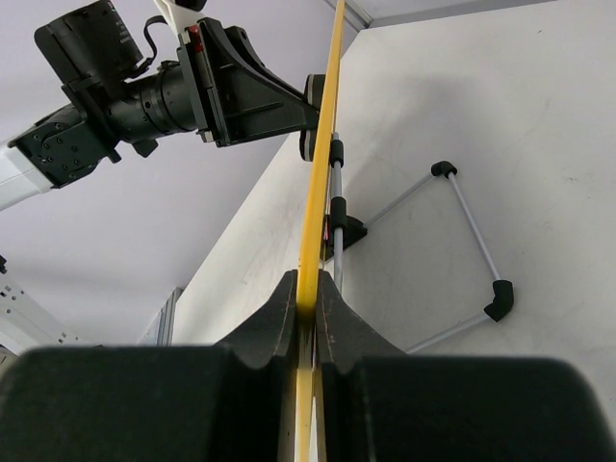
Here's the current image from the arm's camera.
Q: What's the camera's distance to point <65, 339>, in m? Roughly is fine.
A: 0.54 m
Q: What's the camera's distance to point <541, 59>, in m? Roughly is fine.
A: 0.30 m
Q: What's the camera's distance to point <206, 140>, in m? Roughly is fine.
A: 0.32 m
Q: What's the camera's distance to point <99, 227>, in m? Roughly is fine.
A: 0.80 m
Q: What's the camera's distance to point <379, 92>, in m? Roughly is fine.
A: 0.52 m
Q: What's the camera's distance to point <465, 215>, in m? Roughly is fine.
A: 0.29 m
